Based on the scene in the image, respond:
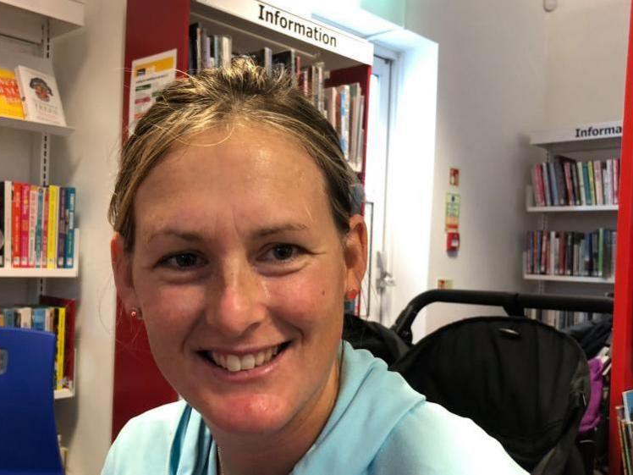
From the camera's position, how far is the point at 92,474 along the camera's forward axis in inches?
97.0

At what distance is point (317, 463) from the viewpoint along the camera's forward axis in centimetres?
76

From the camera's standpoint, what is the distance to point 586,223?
172 inches

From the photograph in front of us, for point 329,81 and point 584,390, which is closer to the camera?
point 584,390

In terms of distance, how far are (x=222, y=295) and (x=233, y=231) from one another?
0.23 ft

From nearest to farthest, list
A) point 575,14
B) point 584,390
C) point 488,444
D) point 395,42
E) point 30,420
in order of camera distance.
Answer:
1. point 488,444
2. point 584,390
3. point 30,420
4. point 395,42
5. point 575,14

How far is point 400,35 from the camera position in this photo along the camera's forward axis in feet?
11.9

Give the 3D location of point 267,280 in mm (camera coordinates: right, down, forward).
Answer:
(-54, 48, 712)

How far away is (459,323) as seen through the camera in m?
1.65

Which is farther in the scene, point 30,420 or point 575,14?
point 575,14

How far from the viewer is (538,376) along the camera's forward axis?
151 centimetres

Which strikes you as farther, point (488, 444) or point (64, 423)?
point (64, 423)

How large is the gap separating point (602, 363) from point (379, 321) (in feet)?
6.42

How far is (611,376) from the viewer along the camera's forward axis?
1.48 metres

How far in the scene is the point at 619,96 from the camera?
14.0 feet

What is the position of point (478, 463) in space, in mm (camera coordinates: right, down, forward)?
(176, 246, 694)

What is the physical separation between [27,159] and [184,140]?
7.19 ft

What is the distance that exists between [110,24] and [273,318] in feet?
6.81

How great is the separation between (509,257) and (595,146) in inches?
36.9

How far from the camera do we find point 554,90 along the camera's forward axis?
4.62 meters

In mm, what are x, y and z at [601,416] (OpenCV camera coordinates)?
(719, 451, 1610)

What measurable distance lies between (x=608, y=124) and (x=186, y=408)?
3688 millimetres

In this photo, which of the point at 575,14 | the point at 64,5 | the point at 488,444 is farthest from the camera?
the point at 575,14
